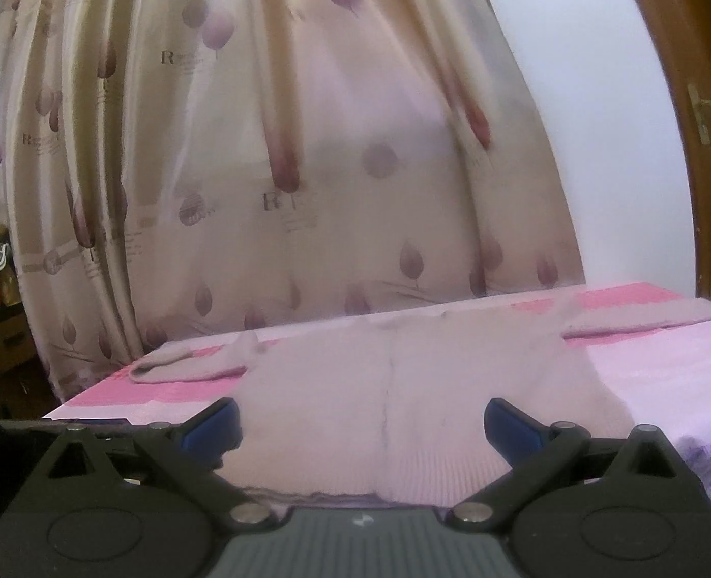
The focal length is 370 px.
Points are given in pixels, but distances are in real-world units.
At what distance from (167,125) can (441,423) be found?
0.920 meters

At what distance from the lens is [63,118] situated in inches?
29.22

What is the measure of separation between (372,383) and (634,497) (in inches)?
14.92

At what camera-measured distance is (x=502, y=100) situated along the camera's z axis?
70.7cm

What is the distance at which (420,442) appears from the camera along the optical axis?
277mm

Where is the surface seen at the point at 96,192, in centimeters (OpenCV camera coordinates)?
(-69.2, -26.7, 82.2)

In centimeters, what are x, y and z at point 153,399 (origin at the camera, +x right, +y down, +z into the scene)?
(-30.7, 16.3, 49.9)

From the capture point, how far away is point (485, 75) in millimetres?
700

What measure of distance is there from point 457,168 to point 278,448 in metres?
0.663

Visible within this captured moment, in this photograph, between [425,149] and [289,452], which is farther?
[425,149]

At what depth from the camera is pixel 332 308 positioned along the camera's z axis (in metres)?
0.846

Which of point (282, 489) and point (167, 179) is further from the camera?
point (167, 179)

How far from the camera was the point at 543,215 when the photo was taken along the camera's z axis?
0.737m

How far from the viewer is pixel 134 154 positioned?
79.4cm

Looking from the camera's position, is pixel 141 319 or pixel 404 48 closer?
pixel 404 48

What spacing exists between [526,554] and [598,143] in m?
0.923

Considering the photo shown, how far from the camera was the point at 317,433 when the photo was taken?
320mm

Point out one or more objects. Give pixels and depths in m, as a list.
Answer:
- white wall (595,149): 0.700 m
